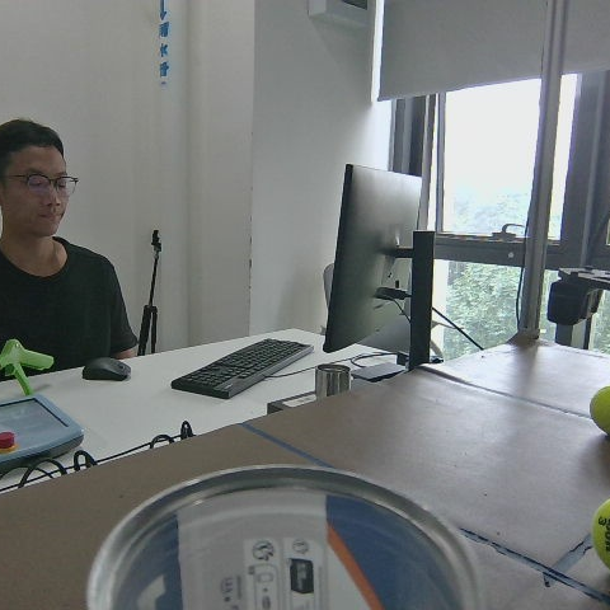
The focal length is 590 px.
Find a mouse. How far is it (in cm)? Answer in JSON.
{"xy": [107, 367], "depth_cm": 129.3}
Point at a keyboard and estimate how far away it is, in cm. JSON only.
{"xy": [237, 371], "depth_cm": 129.7}
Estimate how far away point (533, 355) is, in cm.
113.8
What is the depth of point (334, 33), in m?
2.56
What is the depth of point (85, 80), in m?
2.56
